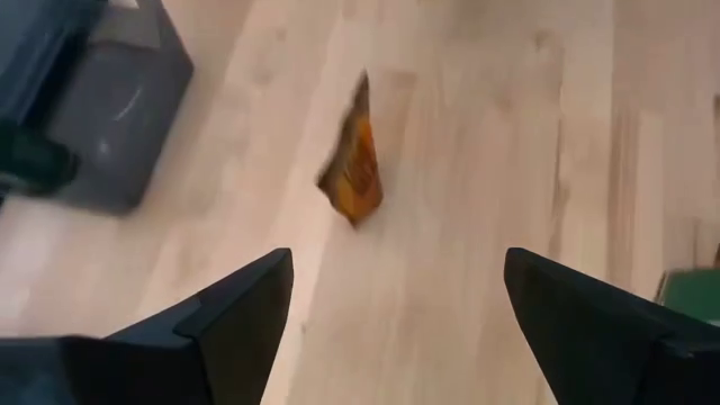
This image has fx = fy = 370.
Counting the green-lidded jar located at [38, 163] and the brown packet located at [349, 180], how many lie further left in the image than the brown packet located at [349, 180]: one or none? one
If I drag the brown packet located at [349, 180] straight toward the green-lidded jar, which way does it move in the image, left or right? left
